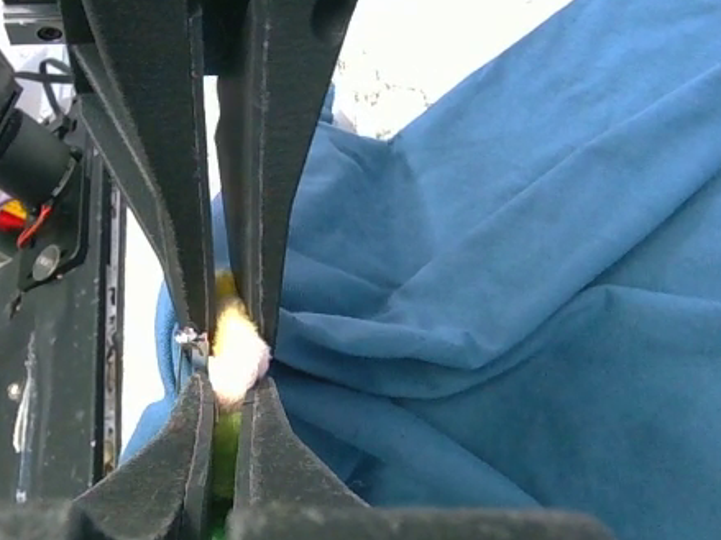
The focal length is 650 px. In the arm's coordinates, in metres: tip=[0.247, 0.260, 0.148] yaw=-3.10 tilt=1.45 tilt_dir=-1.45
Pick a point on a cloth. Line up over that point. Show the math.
Cloth: at (534, 302)
Where the gripper would land: (442, 512)
Error right in the picture ~ 0.054 m
Error up in the picture ~ 0.058 m
Picture right, in the arm's axes = (cos(yaw), sin(yaw)) = (cos(-3.10), sin(-3.10)) = (-0.999, -0.042)
Picture up, in the arm's axes = (-sin(yaw), cos(yaw)) = (0.042, -0.999)
Move = error right * picture right + error up * picture up = 0.054 * (-0.999, -0.042) + 0.058 * (0.042, -0.999) = (-0.052, -0.060) m
Goal = tip + move = (0.247, 0.260) + (-0.052, -0.060) = (0.195, 0.200) m
Length of the move = sqrt((-0.052)**2 + (-0.060)**2) = 0.079 m
Lined up already (within 0.02 m)? 0.079 >= 0.02, so no
